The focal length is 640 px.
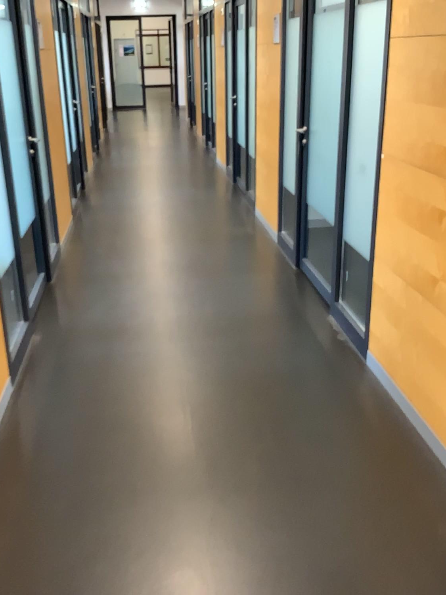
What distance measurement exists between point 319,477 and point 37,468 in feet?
3.62

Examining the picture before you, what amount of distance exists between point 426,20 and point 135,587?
2229 millimetres

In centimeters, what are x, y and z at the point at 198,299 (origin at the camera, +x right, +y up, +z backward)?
(-17, -1, -419)

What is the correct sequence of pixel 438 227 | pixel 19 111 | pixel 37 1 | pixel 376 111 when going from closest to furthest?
pixel 438 227 < pixel 376 111 < pixel 19 111 < pixel 37 1

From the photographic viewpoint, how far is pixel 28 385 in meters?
3.15

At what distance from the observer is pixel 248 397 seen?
3.02 meters

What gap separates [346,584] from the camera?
6.54ft

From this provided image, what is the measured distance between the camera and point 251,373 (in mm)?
3242

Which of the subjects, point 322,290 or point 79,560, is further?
point 322,290

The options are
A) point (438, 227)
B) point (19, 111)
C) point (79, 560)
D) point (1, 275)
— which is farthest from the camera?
point (19, 111)

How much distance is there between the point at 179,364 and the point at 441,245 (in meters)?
1.51

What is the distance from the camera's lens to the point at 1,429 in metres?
2.77

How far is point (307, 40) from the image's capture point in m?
4.31

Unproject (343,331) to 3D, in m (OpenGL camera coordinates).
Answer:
(0.67, -0.19, -3.60)

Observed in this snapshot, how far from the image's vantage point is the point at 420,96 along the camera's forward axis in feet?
8.12

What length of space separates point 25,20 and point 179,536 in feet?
11.2

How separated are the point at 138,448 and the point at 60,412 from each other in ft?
1.57

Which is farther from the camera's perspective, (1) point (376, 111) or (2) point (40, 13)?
(2) point (40, 13)

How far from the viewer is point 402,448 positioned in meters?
2.65

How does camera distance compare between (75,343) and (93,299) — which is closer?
(75,343)

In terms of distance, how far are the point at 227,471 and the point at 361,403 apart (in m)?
0.79

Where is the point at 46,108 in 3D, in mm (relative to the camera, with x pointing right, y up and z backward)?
(-1266, 1349, -4475)

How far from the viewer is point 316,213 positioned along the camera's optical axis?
14.3 feet
